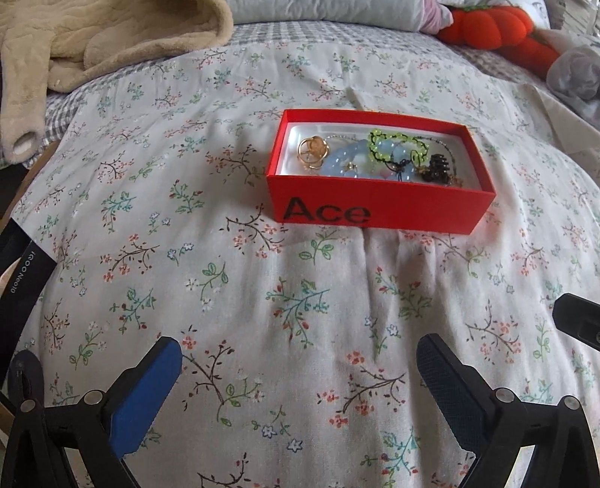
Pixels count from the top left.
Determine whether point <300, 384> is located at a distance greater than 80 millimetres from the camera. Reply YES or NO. YES
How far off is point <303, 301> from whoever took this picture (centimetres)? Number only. 19.9
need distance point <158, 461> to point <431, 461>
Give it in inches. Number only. 7.1
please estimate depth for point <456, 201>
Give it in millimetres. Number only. 187
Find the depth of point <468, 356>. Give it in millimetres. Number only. 161
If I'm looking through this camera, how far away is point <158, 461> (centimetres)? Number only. 12.6
